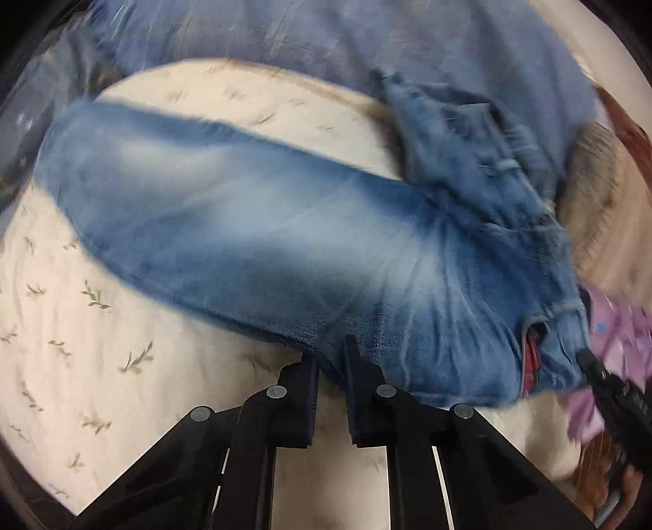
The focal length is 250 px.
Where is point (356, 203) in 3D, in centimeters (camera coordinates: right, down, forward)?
(2.2, -6.0, 19.8)

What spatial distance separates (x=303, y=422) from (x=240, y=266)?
107 mm

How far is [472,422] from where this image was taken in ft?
0.194

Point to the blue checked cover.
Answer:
[326,36]

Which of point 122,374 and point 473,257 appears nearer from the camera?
point 122,374

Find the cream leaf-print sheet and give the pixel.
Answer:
(73, 326)

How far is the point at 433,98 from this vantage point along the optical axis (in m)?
0.225

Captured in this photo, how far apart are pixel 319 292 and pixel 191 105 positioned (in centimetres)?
29.3

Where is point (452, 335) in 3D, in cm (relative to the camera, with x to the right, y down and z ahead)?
(9.5, 4.5, 17.4)

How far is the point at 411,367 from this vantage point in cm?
15.8

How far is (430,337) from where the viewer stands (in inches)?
6.66

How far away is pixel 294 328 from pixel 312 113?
9.84 inches

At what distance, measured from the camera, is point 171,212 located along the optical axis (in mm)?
147

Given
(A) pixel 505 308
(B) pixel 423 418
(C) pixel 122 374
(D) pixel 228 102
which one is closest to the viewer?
(B) pixel 423 418

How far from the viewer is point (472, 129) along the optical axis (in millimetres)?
238

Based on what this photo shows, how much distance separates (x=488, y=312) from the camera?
0.617 feet

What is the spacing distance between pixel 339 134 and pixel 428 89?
4.96 inches

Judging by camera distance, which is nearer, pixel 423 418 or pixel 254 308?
pixel 423 418

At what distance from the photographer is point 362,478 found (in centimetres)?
13.7
